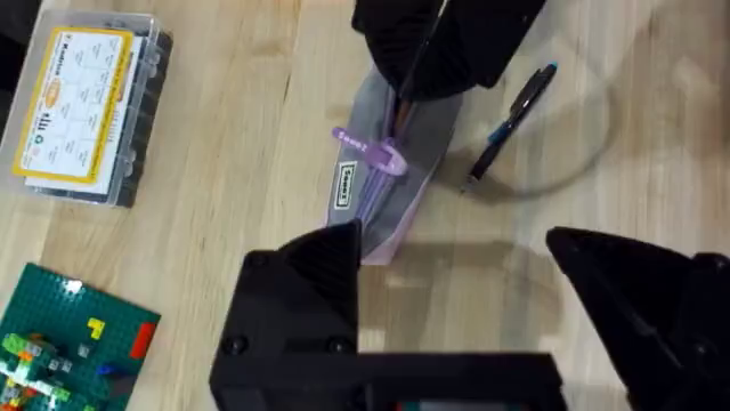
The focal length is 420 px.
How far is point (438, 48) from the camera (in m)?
0.226
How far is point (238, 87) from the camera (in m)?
0.430
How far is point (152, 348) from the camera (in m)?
0.395
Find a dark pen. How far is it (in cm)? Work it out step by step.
Pixel: (541, 79)
Edge pixels: (462, 191), (552, 63)
Apparent span = √((552 - 462)² + (191 - 63)²) = 156 px
Real span ≈ 14.4 cm
Distance = focal length · real span / apparent span = 420 · 14.4 / 156 = 38.8 cm
